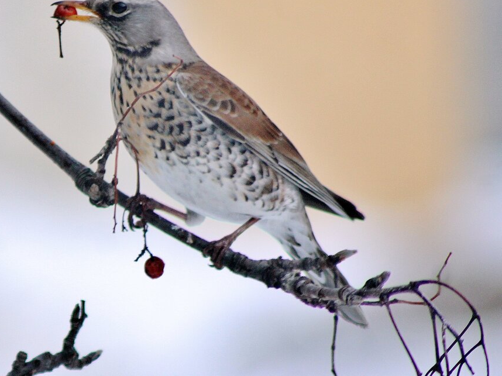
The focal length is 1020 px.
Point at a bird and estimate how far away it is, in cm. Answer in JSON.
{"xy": [206, 134], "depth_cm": 52.9}
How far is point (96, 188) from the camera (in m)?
0.45
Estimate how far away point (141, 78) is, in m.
0.53
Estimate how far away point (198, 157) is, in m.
0.52
